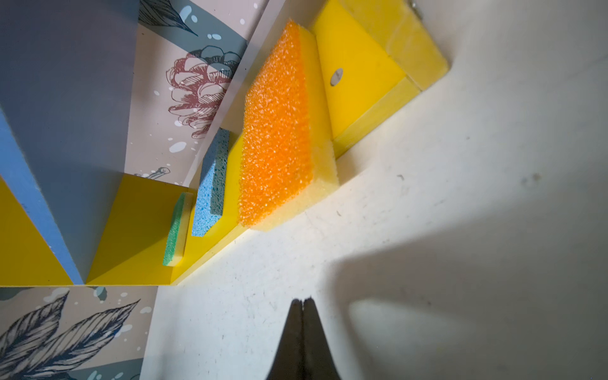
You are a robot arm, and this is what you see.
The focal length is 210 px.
Relative to the spot at pixel 489,308, how far back does the spot at pixel 230,254 sit in m?
Answer: 0.167 m farther.
How far into the scene is the spot at pixel 461,307, counting from the camera in m?
Answer: About 0.065 m.
Tell me if the spot at pixel 178,242 is beyond 0.8 m from the camera. Answer yes or no.
Answer: no
Distance to the spot at pixel 289,222 exceeds distance to the spot at pixel 256,215 by how much in m?
Answer: 0.029 m, approximately.
